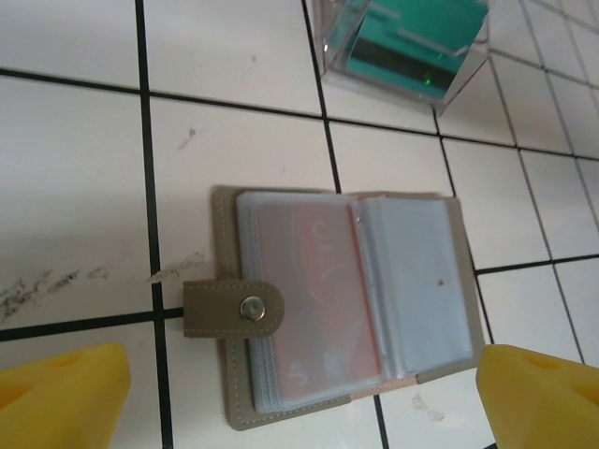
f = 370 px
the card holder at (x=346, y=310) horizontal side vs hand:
right
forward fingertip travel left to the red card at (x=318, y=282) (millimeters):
74
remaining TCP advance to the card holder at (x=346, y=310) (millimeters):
71
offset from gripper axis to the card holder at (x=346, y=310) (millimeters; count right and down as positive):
[21, 41]
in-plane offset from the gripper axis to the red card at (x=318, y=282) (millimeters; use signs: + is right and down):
[8, 27]
